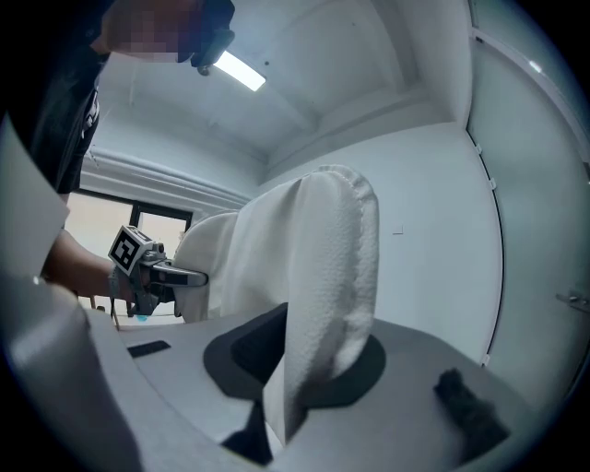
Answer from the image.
Seen from the camera, pixel (402,206) lies at a depth of 1.07 metres.
The range from the camera to pixel (281,138) is 2.43 metres.
Pixel (334,131) has a depth from the camera of 1.83 metres.
Pixel (267,116) sits 1.92 metres from the camera.
Looking through the camera, pixel (314,135) is about 2.06 metres away.
Of pixel (398,222) and pixel (390,129), the one with the larger depth is pixel (390,129).
